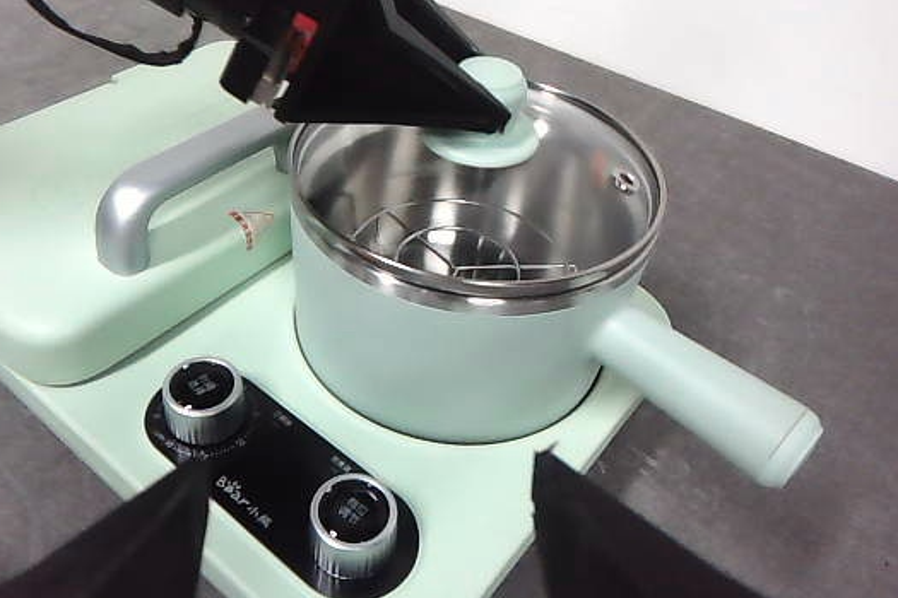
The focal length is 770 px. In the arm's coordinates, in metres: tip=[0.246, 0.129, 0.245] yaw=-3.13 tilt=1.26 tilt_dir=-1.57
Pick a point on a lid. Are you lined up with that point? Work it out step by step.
Lid: at (587, 144)
Where the gripper would land, going straight down: below the picture
Error right in the picture ~ 0.100 m
Error up in the picture ~ 0.235 m
Picture right, in the arm's axes = (cos(yaw), sin(yaw)) = (cos(-3.13), sin(-3.13)) = (-1.000, -0.012)
Picture up, in the arm's axes = (-sin(yaw), cos(yaw)) = (0.012, -1.000)
Move = error right * picture right + error up * picture up = 0.100 * (-1.000, -0.012) + 0.235 * (0.012, -1.000) = (-0.097, -0.236) m
Goal = tip + move = (0.246, 0.129) + (-0.097, -0.236) = (0.149, -0.107) m
Distance to move = sqrt((-0.097)**2 + (-0.236)**2) = 0.255 m
Lined up (within 0.02 m)? 0.255 >= 0.02, so no
